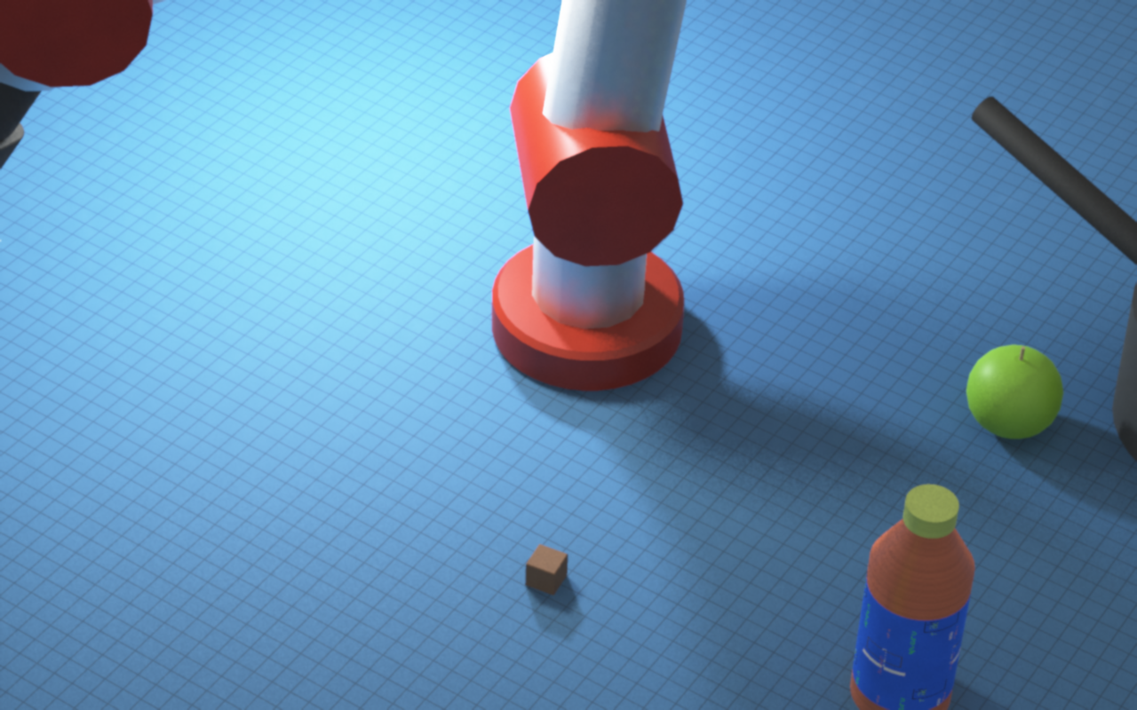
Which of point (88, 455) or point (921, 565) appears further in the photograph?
point (88, 455)

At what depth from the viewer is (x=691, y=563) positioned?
1.730 metres

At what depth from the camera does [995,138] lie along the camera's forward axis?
188.7cm

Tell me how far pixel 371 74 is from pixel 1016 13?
514mm

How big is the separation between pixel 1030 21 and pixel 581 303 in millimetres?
551

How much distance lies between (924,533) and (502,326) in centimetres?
40.4

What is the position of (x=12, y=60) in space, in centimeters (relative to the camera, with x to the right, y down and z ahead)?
(-31.7, -16.8, 157.7)

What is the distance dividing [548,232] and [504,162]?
0.907ft

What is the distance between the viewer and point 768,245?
1.963 meters

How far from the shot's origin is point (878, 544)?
158.2 centimetres

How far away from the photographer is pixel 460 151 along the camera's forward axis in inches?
80.00

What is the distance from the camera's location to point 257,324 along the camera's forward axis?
1.884 meters

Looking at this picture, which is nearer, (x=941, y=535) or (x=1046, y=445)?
(x=941, y=535)

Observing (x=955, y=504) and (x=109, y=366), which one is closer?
(x=955, y=504)

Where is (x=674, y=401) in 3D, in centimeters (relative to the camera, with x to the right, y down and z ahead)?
(7.1, 3.1, 183.9)

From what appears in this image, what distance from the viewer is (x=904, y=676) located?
1604mm

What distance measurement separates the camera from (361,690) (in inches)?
64.74
